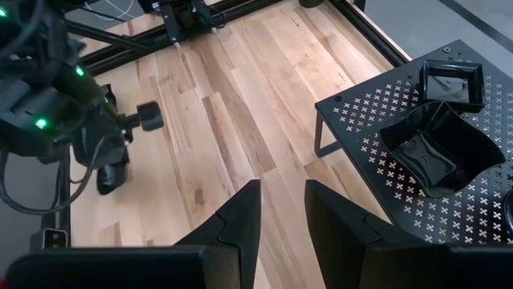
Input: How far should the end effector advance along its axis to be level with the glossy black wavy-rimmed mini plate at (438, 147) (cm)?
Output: Approximately 17.5 centimeters.
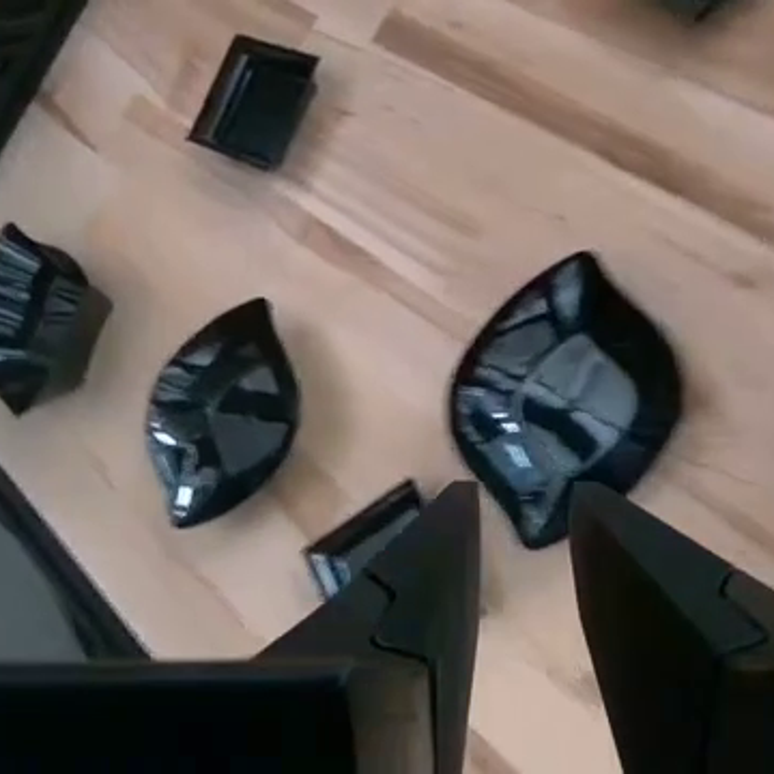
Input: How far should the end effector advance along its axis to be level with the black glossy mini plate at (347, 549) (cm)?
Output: Approximately 15.9 centimeters.
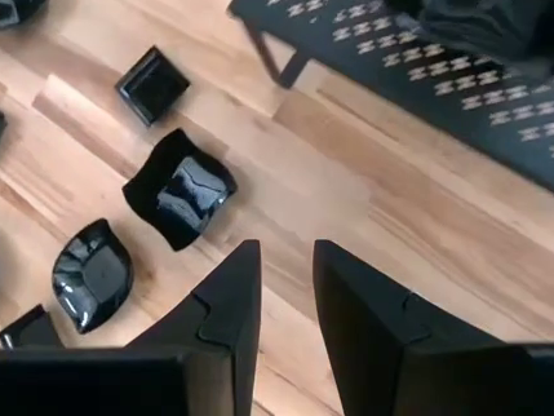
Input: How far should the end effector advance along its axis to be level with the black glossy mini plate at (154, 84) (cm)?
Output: Approximately 33.9 centimeters.
